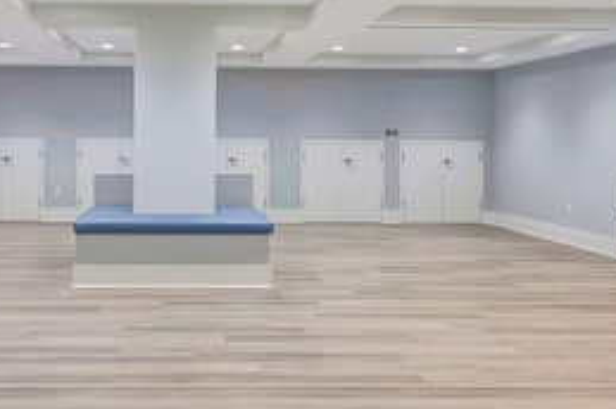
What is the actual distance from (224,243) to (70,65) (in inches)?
242

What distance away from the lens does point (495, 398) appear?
3842 mm

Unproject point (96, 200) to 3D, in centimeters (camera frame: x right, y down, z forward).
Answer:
(-252, -4, 746)

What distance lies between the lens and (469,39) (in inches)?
359

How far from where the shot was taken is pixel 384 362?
14.2ft

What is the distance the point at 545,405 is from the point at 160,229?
3.42 m

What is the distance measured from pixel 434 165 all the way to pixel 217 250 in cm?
693

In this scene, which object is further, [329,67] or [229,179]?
[329,67]

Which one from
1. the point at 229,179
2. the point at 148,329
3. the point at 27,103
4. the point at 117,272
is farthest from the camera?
the point at 27,103

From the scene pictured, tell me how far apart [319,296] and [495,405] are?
256 cm

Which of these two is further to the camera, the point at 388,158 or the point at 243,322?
the point at 388,158

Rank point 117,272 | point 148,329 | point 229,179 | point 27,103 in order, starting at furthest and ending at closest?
point 27,103
point 229,179
point 117,272
point 148,329

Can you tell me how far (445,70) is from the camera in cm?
1197

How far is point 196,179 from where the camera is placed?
6560 mm

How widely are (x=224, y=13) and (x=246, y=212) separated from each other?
6.95 ft

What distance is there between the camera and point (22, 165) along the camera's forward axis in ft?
35.0

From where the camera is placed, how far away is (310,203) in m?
11.9

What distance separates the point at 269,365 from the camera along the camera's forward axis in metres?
4.12

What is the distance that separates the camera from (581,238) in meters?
10.0

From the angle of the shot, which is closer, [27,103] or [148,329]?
[148,329]

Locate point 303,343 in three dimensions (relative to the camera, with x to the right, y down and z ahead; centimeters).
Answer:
(-8, 92, 462)

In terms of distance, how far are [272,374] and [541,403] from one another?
1407 mm

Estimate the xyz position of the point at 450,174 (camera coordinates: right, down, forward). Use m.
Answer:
(2.40, -0.59, 12.36)
